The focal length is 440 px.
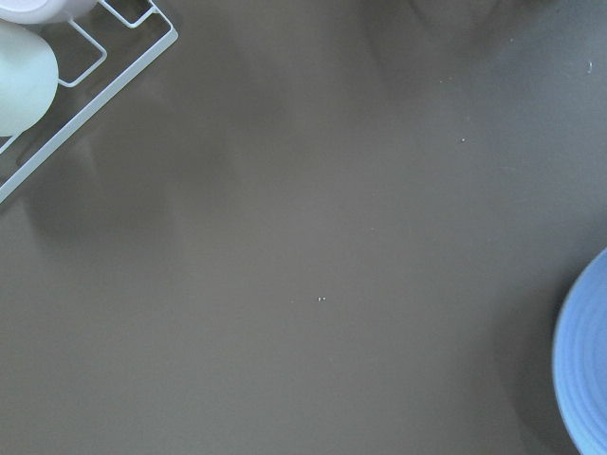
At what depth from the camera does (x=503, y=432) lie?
35.0 centimetres

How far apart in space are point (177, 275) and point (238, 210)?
0.245 feet

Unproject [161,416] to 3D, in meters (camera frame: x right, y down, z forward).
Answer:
(-0.118, 0.155, 0.365)

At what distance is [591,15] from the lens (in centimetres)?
36.5

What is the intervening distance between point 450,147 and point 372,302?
5.67 inches

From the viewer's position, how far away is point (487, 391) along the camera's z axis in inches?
13.89

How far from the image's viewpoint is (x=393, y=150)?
36.8 centimetres

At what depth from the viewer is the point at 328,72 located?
0.375 meters

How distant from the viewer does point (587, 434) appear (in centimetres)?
33.2

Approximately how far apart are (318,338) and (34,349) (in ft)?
0.793

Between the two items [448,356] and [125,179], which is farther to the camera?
[125,179]

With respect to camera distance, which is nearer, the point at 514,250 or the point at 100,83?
the point at 514,250

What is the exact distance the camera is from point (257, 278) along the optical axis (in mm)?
368

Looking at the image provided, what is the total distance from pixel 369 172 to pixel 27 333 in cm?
32.1

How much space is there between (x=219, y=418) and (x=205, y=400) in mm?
19

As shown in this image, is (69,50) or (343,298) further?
(69,50)

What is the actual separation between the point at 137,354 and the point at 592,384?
14.46 inches

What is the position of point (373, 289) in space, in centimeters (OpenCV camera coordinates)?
(5.7, 4.9, 36.2)

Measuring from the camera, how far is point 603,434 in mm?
339

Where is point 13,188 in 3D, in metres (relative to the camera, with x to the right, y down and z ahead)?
(-0.252, -0.037, 0.382)

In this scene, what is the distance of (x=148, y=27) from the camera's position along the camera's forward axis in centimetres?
38.4
